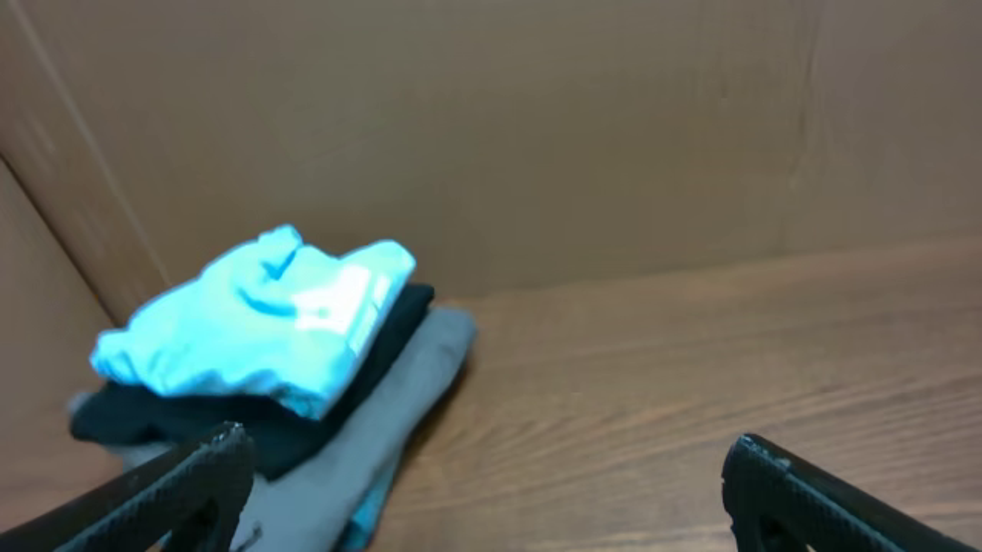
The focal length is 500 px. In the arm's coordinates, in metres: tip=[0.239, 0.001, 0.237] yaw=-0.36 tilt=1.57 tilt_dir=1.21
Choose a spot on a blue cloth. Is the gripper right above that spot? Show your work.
Blue cloth: pixel (261, 330)
Where the gripper would land: below the image
Error right in the image ≈ -0.192 m
Error up in the image ≈ 0.256 m
Image right, in the arm's axes = (cos(yaw), sin(yaw)) = (cos(-0.36), sin(-0.36)) = (0.936, -0.352)
Image up, in the arm's axes = (-sin(yaw), cos(yaw)) = (0.352, 0.936)
Move = error right × image right + error up × image up = -0.192 × (0.936, -0.352) + 0.256 × (0.352, 0.936) = (-0.090, 0.307) m
New position = tip + move = (0.239, 0.001) + (-0.090, 0.307) = (0.149, 0.308) m
Length of the move = √((-0.090)² + 0.307²) = 0.320 m
Lined up (within 0.02 m)? 0.320 ≥ 0.02, so no
